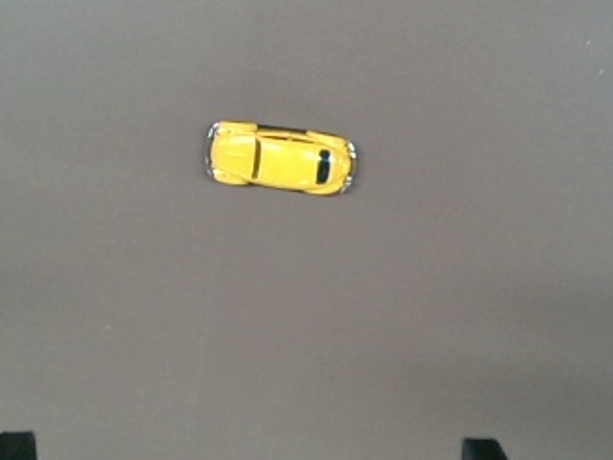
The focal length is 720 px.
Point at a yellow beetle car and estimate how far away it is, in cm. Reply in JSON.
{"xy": [284, 159], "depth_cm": 52.6}
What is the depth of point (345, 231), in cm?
57.1
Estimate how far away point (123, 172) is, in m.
0.574
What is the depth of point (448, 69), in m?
0.545
